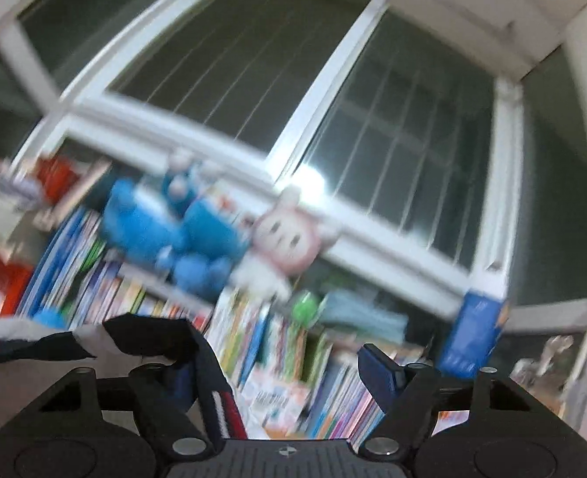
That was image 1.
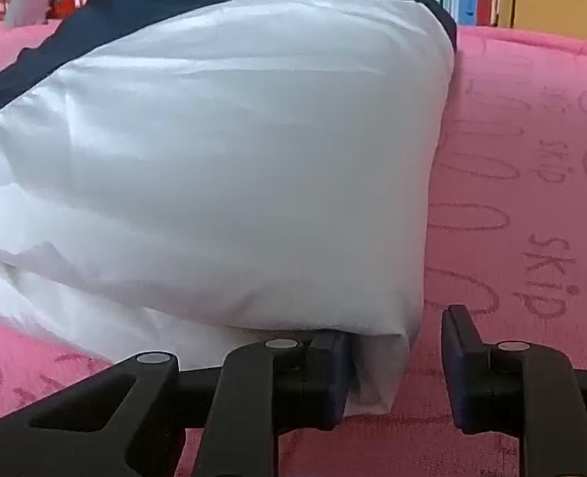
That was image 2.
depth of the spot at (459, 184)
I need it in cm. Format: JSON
{"value_cm": 26.6}
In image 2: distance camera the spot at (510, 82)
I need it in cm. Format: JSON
{"value_cm": 38.0}
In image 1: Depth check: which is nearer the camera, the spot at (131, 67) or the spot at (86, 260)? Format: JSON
{"value": "spot at (86, 260)"}
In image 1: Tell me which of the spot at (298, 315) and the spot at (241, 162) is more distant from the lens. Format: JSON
{"value": "spot at (241, 162)"}
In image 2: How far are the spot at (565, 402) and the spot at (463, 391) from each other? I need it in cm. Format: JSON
{"value_cm": 2.1}
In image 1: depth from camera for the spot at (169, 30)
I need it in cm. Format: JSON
{"value_cm": 96.0}
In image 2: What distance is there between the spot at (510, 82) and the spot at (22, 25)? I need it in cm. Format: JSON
{"value_cm": 56.2}
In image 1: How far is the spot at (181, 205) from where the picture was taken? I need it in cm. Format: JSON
{"value_cm": 62.6}
